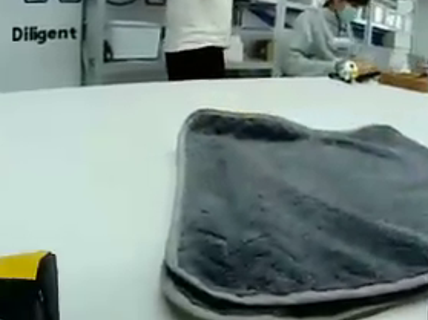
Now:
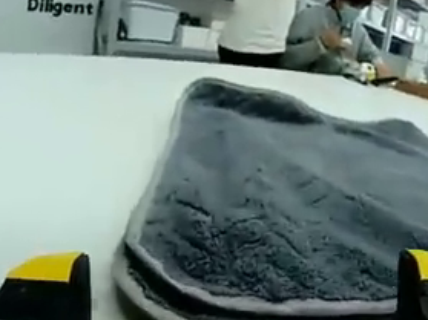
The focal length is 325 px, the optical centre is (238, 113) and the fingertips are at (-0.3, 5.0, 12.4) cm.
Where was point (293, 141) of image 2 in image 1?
[285, 160]
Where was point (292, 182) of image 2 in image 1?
[287, 202]
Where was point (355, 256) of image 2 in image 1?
[337, 256]
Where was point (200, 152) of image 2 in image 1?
[208, 182]
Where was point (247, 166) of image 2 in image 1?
[249, 192]
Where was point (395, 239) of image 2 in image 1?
[371, 240]
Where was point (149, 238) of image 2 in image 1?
[184, 261]
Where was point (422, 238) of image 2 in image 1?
[392, 237]
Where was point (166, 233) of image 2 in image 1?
[196, 256]
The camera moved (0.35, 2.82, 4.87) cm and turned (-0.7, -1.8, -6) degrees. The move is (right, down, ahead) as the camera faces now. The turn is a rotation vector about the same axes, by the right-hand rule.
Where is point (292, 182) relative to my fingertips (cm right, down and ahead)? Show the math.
Same point in image 1: (287, 202)
Lens distortion: too large to triangulate
Estimated depth ≈ 19.7 cm
Right of the camera = (x − centre x) × depth ÷ focal length = (292 − 238) × 19.7 ÷ 325 = 3.3 cm
Down from the camera = (y − centre y) × depth ÷ focal length = (182 − 113) × 19.7 ÷ 325 = 4.2 cm
Offset = (right, down, depth) − fingertips = (3.3, 4.2, 19.7) − (-0.3, 5.0, 12.4) = (3.6, -0.8, 7.3) cm
Between the fingers? no
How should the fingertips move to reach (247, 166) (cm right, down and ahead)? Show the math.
Same point in image 1: (249, 192)
Lens distortion: too large to triangulate
Estimated depth ≈ 21.0 cm
Right of the camera = (x − centre x) × depth ÷ focal length = (247 − 238) × 21.0 ÷ 325 = 0.6 cm
Down from the camera = (y − centre y) × depth ÷ focal length = (166 − 113) × 21.0 ÷ 325 = 3.4 cm
Offset = (right, down, depth) − fingertips = (0.6, 3.4, 21.0) − (-0.3, 5.0, 12.4) = (0.9, -1.6, 8.6) cm
Between the fingers? no
